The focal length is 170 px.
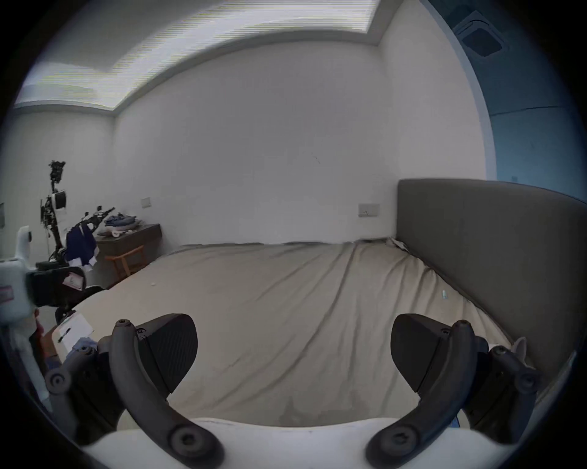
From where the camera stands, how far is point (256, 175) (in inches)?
51.32

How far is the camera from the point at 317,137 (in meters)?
1.183

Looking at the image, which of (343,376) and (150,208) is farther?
(150,208)

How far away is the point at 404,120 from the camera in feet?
3.410

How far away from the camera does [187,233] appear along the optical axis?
1.500m

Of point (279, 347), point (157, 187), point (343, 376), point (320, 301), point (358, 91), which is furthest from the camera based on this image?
point (157, 187)

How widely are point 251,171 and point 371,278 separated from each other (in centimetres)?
113.9

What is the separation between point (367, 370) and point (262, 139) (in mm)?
1479

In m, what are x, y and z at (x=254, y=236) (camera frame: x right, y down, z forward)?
(-0.325, 0.015, 1.444)

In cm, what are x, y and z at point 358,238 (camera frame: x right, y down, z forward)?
(54.0, 2.5, 137.2)

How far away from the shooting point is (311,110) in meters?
1.120

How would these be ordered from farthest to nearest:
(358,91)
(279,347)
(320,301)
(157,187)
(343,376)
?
(157,187) > (358,91) > (320,301) > (279,347) > (343,376)

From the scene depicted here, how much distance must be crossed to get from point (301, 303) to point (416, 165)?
1.397 m

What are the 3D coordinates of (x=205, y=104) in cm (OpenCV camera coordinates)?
(-78.6, -116.7, 114.0)

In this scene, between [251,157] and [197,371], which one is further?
[251,157]

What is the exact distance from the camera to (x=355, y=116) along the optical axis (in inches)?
43.18

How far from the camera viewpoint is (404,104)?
3.236 ft

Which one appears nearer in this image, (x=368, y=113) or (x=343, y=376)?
(x=343, y=376)

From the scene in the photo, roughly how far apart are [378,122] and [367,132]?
14.7 centimetres

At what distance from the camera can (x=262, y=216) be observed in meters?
1.389

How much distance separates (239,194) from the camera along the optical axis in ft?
4.448

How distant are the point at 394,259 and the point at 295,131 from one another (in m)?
1.153

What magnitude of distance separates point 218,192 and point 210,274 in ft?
2.443
